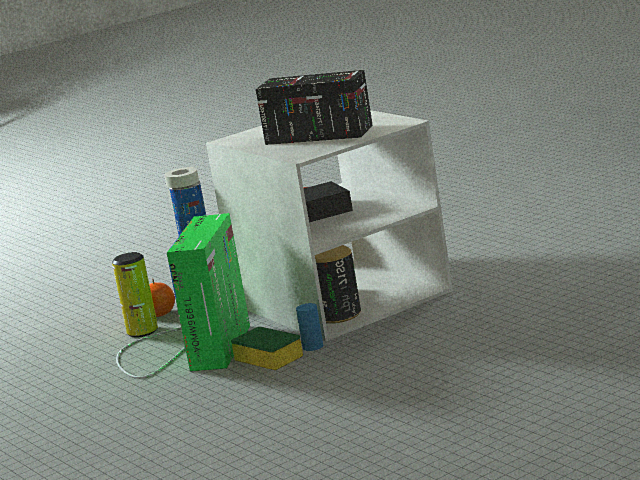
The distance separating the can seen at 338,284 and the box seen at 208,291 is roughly 0.23m.
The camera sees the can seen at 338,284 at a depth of 2.59m.
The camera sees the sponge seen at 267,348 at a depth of 2.47m.
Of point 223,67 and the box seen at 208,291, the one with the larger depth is point 223,67.
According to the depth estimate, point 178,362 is 2.57m from the camera.
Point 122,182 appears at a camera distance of 3.70m.
